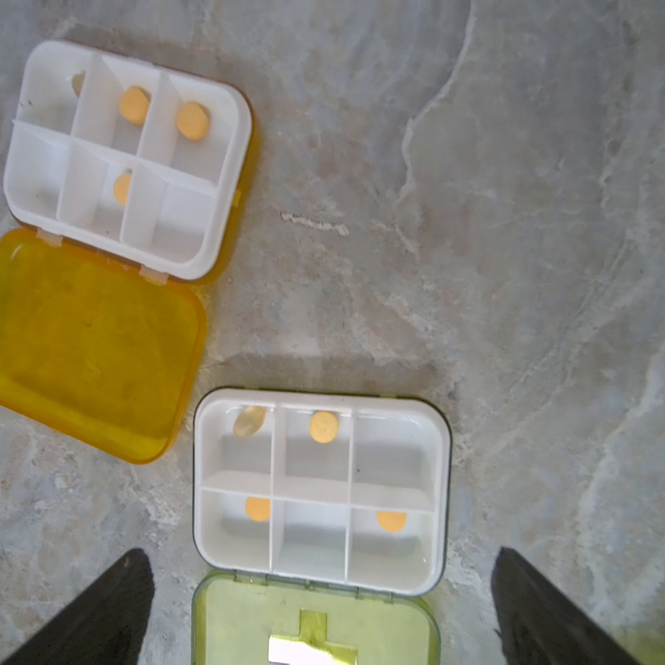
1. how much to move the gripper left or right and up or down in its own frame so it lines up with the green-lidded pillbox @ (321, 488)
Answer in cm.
right: 0.1; down: 2.5
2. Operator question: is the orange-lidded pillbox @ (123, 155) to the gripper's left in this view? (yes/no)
yes
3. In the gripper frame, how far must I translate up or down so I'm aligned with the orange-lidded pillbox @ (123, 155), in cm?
up: 8.7
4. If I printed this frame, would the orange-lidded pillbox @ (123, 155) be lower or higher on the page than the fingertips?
higher
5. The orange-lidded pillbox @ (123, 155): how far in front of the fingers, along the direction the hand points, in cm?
9.9
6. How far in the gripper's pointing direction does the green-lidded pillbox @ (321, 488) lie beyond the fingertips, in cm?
5.0
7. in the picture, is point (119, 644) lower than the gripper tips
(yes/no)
yes
